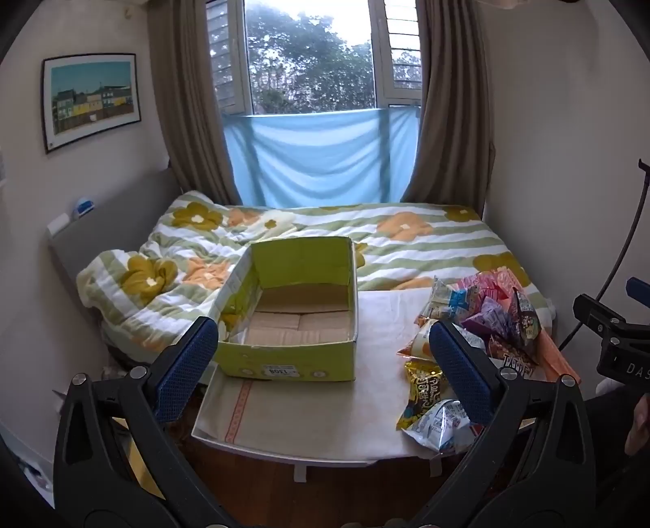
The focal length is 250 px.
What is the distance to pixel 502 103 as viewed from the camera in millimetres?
936

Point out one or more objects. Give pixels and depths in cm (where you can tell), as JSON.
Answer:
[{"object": "empty green cardboard box", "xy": [292, 320], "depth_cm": 52.2}, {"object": "curtained window", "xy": [313, 60]}, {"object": "flowered striped quilt", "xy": [365, 243], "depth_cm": 111.2}, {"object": "white-covered table", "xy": [317, 414], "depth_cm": 34.0}]

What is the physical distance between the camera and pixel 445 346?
0.313 ft

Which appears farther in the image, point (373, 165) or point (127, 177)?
point (373, 165)

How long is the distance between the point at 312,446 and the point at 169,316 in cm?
72.3

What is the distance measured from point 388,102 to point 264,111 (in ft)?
2.729

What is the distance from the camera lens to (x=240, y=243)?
119.9 cm

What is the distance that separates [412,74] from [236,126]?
48.41 inches

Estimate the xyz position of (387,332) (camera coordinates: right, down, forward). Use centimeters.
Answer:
(12.8, 16.7, 47.5)

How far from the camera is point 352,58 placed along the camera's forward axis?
127.6 centimetres

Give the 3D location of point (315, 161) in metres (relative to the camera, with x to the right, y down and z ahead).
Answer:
(-0.057, -0.591, 1.581)

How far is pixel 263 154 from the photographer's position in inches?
61.86

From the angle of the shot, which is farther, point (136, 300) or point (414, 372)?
point (136, 300)

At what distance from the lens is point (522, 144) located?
86.0 centimetres

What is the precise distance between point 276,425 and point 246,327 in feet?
0.767

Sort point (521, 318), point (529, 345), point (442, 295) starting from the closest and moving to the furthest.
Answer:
point (529, 345), point (521, 318), point (442, 295)

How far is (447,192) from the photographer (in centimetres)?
142.4

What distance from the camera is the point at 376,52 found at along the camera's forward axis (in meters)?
1.213
